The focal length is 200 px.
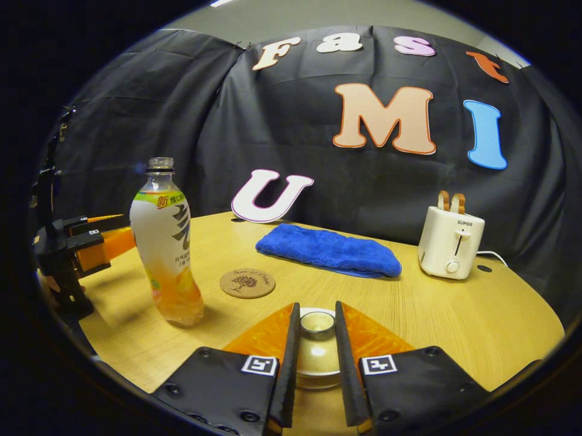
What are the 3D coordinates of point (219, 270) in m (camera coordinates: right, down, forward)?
(-0.147, 0.118, 0.365)

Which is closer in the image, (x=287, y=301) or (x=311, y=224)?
(x=287, y=301)

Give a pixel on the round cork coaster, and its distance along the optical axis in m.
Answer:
(247, 283), 0.323 m

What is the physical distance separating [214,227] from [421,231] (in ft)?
2.431

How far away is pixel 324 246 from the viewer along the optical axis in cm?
45.8

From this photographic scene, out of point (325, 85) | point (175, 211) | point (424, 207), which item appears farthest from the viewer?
point (325, 85)

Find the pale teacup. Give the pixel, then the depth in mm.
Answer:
(317,360), 93 mm

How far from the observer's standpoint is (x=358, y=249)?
0.432 meters

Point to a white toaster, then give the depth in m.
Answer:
(451, 242), 0.309 m

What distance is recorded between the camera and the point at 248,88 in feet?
2.852

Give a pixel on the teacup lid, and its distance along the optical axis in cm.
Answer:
(317, 321), 12.4 cm

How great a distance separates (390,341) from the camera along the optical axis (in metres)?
0.076

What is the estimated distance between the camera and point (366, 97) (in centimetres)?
59.8

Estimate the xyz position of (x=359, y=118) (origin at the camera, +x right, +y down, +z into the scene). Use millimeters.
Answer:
(251, -445, 634)

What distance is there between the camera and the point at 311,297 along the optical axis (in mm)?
292

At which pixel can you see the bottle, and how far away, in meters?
(164, 242), 0.149 meters

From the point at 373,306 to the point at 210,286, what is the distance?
0.278 m

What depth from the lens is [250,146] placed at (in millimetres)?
906

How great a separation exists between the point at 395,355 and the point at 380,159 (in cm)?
70.8

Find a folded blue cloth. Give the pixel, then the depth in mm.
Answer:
[328,249], 442 mm

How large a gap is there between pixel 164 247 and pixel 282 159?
75.9cm

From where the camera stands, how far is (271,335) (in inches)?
3.84

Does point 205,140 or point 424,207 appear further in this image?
point 205,140
